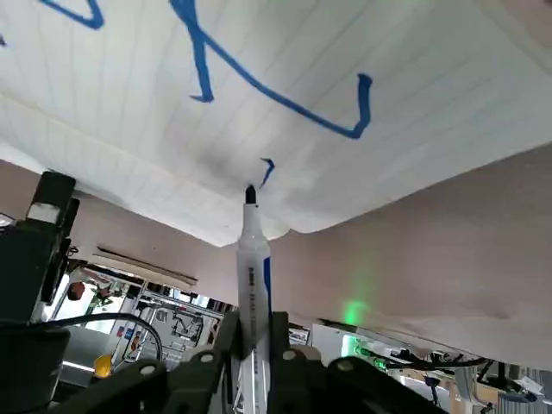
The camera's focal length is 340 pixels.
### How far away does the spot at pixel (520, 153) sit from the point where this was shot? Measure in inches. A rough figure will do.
The depth is 4 in.

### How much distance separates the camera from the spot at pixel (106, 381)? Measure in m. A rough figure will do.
It's about 0.10 m away.

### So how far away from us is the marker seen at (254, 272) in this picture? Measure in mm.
I'd estimate 133 mm.

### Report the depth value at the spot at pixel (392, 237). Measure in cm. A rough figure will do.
About 18 cm from the camera.

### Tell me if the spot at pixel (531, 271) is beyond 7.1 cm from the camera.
yes

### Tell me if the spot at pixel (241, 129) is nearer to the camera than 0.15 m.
yes

